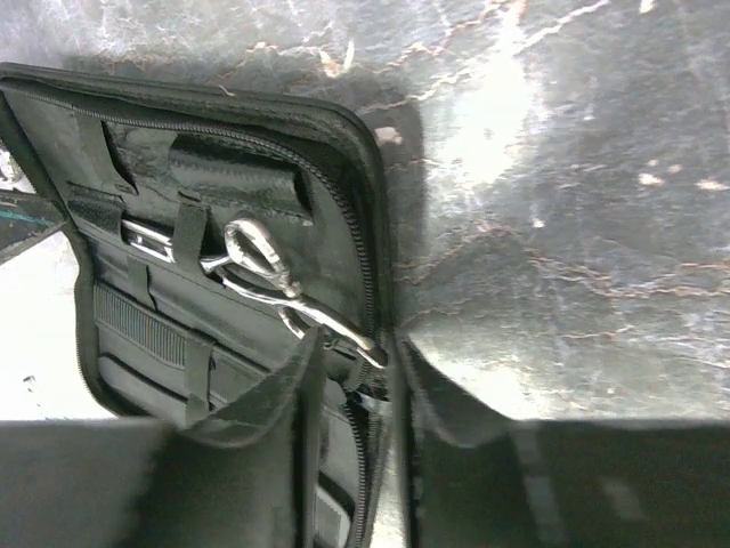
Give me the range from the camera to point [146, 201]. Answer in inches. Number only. 7.6
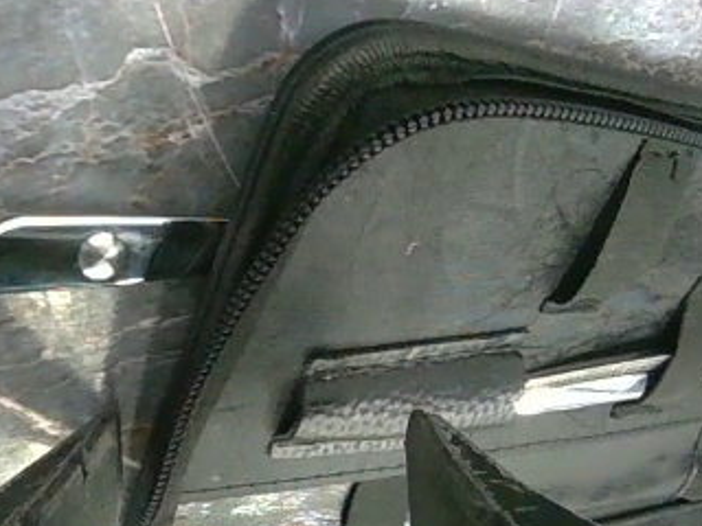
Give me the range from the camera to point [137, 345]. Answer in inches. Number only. 5.5
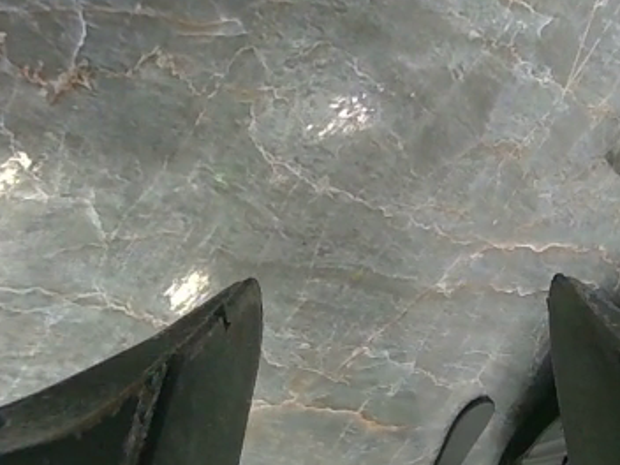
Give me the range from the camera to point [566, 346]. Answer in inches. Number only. 4.9
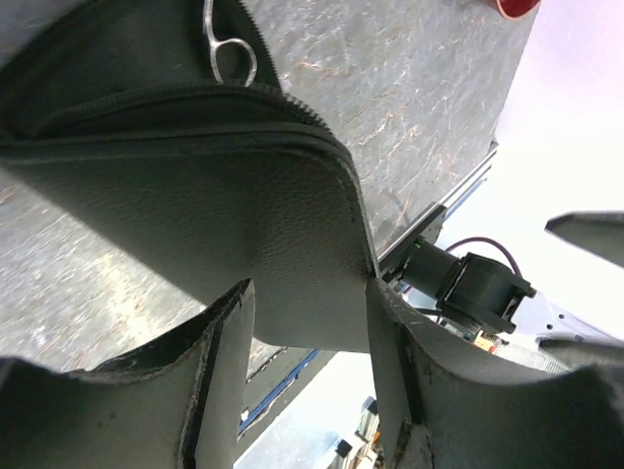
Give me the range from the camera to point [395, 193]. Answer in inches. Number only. 16.6
